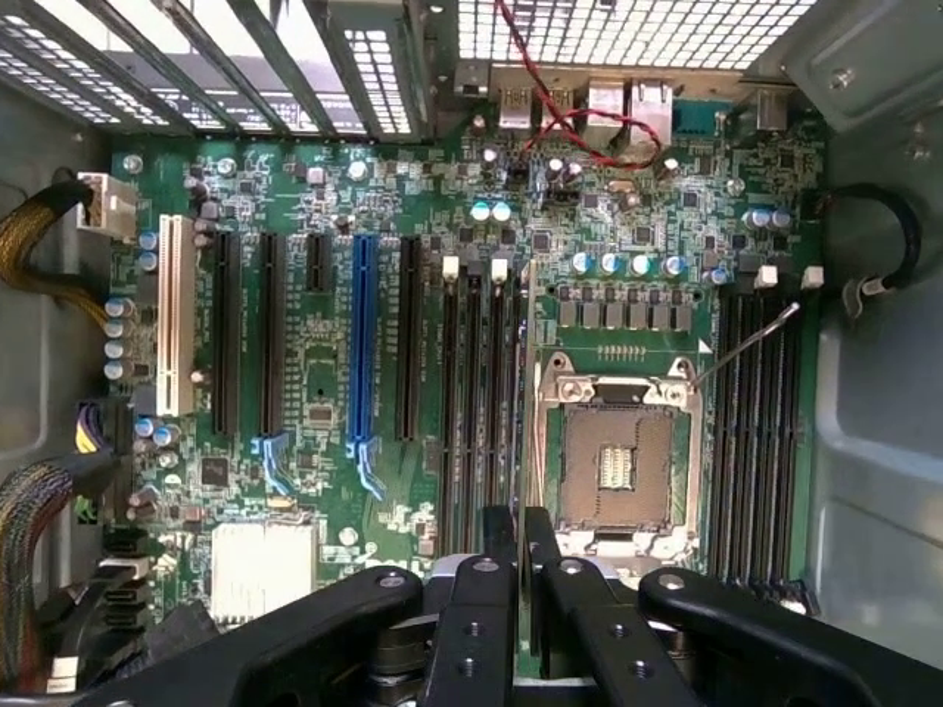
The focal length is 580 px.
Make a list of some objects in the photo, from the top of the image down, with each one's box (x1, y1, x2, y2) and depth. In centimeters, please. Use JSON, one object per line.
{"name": "green motherboard", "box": [112, 100, 825, 617], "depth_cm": 26.2}
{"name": "yellow black cable bundle", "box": [0, 180, 106, 326], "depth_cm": 19.0}
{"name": "black cable", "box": [822, 183, 922, 290], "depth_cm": 20.8}
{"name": "yellow black cable bundle", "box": [75, 402, 108, 454], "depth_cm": 22.5}
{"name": "black cable", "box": [56, 566, 134, 658], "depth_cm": 22.5}

